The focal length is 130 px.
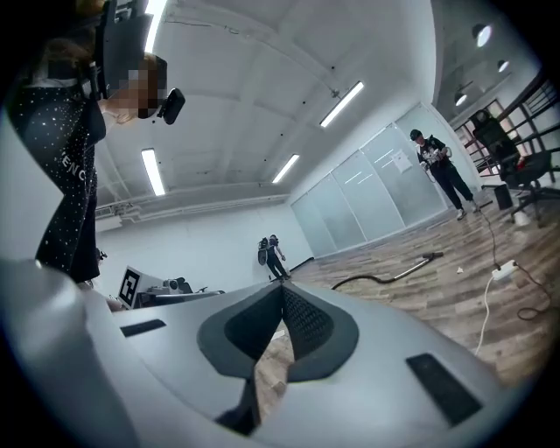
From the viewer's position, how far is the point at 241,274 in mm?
3847

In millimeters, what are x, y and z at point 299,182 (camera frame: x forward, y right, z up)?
(5018, 723, 1546)

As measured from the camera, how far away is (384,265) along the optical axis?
1761mm

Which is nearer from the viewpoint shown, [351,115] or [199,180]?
[351,115]

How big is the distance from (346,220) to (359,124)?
2.846 metres

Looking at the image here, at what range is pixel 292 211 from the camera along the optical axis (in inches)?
224.18

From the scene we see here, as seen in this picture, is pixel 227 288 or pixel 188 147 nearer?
pixel 188 147

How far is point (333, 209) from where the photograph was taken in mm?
4199

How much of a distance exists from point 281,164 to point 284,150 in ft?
2.666

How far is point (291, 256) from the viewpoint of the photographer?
4.929 metres

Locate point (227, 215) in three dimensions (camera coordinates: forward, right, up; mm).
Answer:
(4332, -1822, 213)

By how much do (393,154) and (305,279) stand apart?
3865 millimetres

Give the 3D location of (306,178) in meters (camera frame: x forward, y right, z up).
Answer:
(4.718, 0.944, 1.595)

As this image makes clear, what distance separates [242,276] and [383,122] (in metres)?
5.885

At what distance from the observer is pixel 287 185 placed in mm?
5510

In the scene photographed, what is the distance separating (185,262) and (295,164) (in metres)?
4.983

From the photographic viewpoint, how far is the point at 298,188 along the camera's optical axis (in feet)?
16.787

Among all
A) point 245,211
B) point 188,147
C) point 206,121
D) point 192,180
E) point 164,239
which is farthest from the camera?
point 245,211

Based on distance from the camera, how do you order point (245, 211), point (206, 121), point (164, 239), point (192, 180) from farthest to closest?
point (245, 211) → point (192, 180) → point (164, 239) → point (206, 121)

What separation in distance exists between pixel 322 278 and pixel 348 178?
9.490 ft

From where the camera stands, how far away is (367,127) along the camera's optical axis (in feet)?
8.958

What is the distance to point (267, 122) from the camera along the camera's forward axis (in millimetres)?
2922
